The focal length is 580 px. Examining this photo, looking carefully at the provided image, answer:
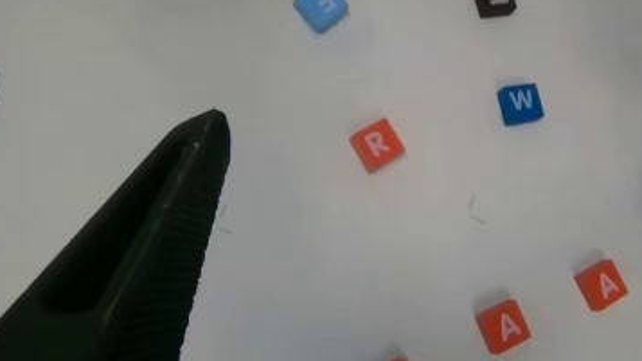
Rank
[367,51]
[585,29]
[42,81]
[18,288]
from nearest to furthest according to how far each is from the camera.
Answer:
[18,288] < [42,81] < [367,51] < [585,29]

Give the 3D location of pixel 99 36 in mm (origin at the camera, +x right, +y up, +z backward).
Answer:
(-154, 102, -428)

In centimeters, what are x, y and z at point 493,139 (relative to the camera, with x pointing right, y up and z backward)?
(14.0, 3.3, -45.4)

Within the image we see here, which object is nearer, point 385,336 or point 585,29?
point 385,336

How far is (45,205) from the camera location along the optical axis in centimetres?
40.0

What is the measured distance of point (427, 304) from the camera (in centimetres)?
42.0

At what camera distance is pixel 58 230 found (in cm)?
39.8

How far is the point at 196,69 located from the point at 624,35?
0.375 m

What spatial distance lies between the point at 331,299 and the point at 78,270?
33.6 centimetres

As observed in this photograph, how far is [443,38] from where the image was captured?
18.32 inches

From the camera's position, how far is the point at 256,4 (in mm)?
449

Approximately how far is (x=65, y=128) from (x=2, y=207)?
62 millimetres

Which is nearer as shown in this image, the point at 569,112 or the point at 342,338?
the point at 342,338

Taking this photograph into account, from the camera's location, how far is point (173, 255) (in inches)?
3.84

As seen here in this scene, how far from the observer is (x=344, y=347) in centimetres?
40.6

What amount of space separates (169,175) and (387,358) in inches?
13.36

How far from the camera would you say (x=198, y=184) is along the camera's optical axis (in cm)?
10.8

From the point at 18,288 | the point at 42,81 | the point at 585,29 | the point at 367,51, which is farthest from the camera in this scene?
the point at 585,29

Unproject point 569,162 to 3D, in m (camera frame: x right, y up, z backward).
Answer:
(0.206, 0.014, -0.460)

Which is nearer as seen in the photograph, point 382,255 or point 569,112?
point 382,255

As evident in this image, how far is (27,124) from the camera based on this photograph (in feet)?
1.343

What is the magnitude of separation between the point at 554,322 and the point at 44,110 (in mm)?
395

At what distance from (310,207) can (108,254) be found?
13.13 inches
